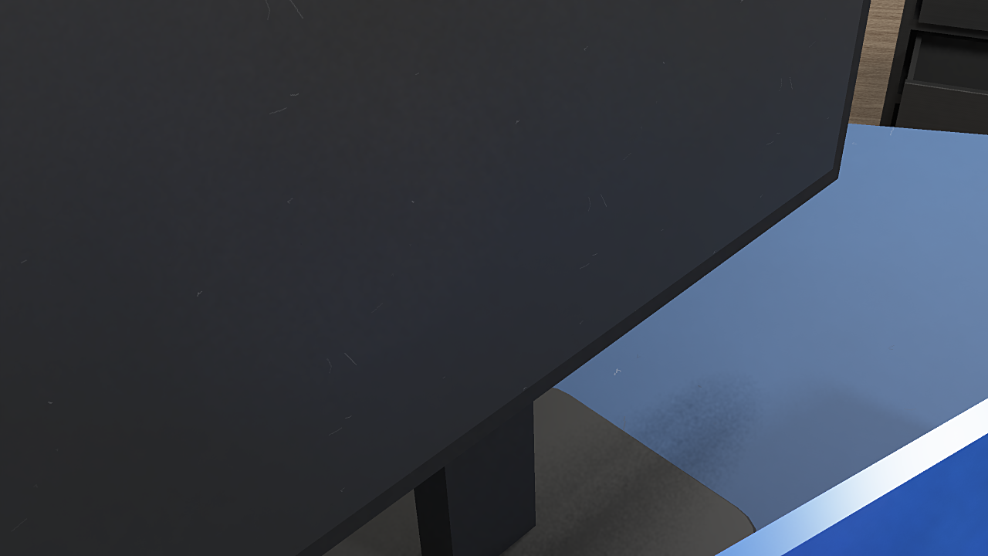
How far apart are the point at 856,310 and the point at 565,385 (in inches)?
7.73

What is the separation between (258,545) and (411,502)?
0.617ft

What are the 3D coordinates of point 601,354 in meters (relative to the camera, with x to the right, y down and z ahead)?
(0.066, 0.046, 0.689)

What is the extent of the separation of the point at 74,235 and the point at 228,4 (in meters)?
0.073

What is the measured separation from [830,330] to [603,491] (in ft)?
0.657

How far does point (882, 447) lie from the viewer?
0.622 metres

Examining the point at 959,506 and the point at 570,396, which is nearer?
the point at 959,506

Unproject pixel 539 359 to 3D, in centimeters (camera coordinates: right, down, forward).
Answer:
(2.0, 3.5, 48.8)

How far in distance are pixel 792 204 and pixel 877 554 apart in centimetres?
20.1

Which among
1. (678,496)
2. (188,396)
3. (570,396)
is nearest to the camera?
(188,396)

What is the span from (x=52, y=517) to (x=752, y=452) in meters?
0.398

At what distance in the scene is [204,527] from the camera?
0.383 m

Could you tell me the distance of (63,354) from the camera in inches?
12.25

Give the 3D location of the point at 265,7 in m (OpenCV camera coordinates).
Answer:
(-0.062, -0.074, 0.308)

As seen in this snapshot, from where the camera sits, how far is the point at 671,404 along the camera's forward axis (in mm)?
653

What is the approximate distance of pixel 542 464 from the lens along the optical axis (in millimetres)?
608

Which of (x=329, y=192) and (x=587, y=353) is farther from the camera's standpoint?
(x=587, y=353)

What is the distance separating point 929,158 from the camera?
2.763 ft

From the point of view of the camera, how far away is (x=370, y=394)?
41.5cm

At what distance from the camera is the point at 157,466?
35.5 centimetres

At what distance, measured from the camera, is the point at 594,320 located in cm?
50.7

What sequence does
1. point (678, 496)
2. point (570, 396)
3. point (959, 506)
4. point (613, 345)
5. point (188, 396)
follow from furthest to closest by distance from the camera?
1. point (613, 345)
2. point (570, 396)
3. point (678, 496)
4. point (959, 506)
5. point (188, 396)
